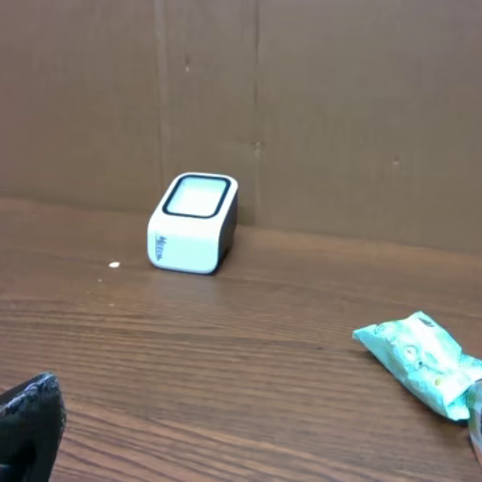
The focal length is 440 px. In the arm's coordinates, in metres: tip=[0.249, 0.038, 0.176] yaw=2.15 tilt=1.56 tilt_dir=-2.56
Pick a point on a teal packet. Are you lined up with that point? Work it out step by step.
Teal packet: at (413, 346)
Where the gripper would land, going straight down: below the image
Offset right in the image ≈ 0.120 m
Offset up in the image ≈ 0.214 m
Image right, in the arm's axes = (cos(yaw), sin(yaw)) = (cos(2.15), sin(2.15)) = (-0.547, 0.837)
Image up, in the arm's axes = (-sin(yaw), cos(yaw)) = (-0.837, -0.547)
Move = offset right × image right + offset up × image up = 0.120 × (-0.547, 0.837) + 0.214 × (-0.837, -0.547) = (-0.245, -0.017) m
Target = tip + move = (0.249, 0.038) + (-0.245, -0.017) = (0.004, 0.021) m
Distance to move = √((-0.245)² + (-0.017)²) = 0.246 m
Lined up (within 0.02 m)? 0.246 ≥ 0.02, so no
